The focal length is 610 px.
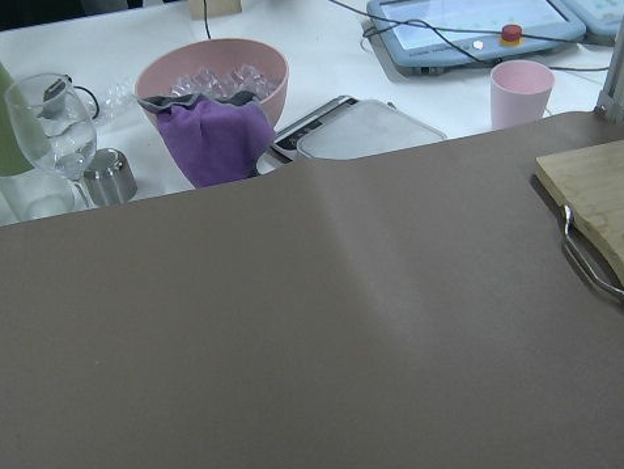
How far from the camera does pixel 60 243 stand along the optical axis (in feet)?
1.863

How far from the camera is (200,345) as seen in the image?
0.476 metres

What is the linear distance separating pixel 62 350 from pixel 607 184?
481 mm

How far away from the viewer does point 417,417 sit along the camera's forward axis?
1.376 ft

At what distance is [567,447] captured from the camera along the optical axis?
396 mm

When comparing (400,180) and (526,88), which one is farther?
(526,88)

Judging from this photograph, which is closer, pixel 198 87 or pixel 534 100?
pixel 534 100

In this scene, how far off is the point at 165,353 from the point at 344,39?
694mm

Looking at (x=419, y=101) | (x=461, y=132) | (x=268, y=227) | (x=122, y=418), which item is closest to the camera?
(x=122, y=418)

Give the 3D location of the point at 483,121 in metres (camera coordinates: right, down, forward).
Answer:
(0.230, -0.152, 0.810)

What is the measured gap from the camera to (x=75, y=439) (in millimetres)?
429

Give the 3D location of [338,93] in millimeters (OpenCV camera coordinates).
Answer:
(39, -208, 891)

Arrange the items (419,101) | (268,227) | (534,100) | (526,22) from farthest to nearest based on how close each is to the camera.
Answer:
(526,22) > (419,101) > (534,100) > (268,227)

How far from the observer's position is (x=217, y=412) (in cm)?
43.4

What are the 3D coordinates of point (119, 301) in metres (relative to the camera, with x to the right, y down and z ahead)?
(-0.161, 0.056, 0.512)

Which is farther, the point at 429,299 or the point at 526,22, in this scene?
the point at 526,22

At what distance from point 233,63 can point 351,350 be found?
517 mm

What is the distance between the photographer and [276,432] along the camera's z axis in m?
0.420

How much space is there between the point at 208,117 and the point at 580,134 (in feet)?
1.315

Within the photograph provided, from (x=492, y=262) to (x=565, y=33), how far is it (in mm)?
554

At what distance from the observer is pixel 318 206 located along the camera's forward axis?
0.572 m

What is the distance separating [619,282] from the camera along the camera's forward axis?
1.564ft

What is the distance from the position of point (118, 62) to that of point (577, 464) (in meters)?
0.902
